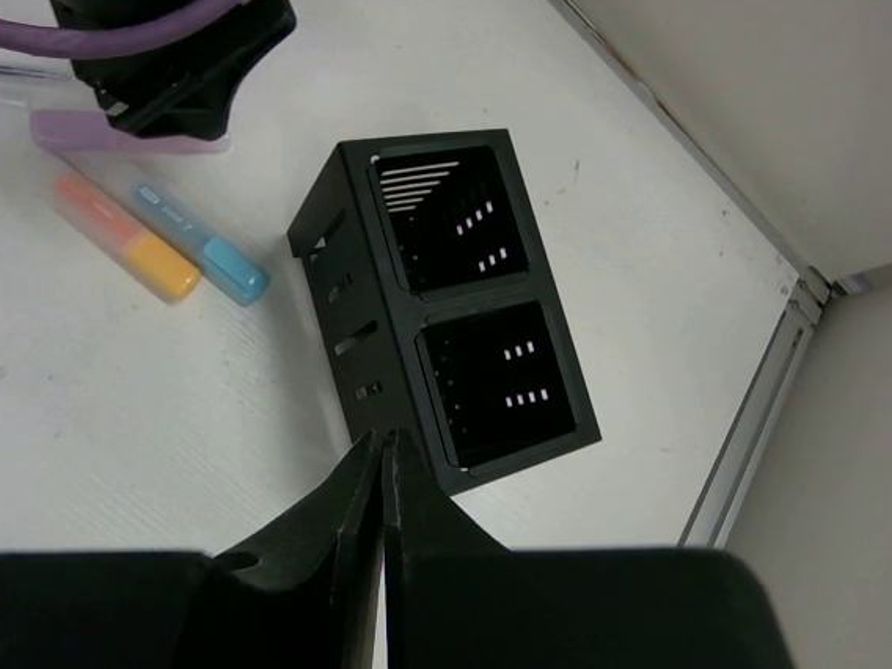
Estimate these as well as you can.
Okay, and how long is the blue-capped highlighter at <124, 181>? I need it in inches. 5.3 inches
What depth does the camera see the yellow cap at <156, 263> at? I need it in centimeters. 38.0 centimeters
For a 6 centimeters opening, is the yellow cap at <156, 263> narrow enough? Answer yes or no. yes
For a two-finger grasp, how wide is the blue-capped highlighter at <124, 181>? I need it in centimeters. 2.6 centimeters
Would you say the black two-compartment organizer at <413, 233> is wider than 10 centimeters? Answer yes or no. yes
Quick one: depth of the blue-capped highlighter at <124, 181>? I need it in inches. 15.5 inches
